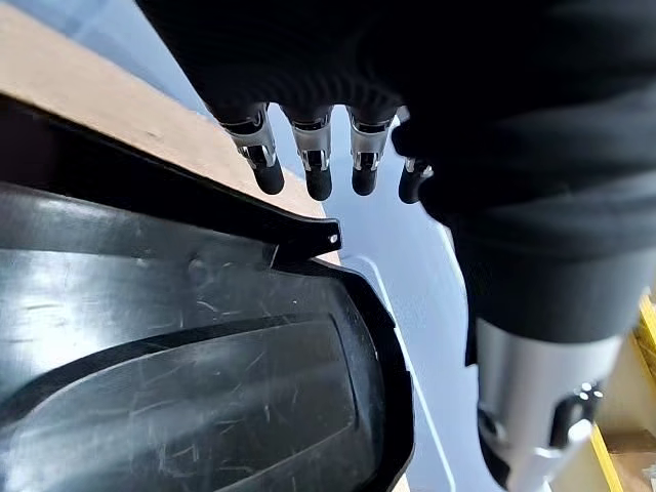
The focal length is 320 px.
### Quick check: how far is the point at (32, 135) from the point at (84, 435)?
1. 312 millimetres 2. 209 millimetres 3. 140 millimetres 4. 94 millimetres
4

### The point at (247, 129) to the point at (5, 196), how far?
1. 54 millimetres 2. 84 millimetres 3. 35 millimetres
2

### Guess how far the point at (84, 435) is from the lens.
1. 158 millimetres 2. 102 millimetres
2

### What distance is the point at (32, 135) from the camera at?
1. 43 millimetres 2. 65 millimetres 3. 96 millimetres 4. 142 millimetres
3

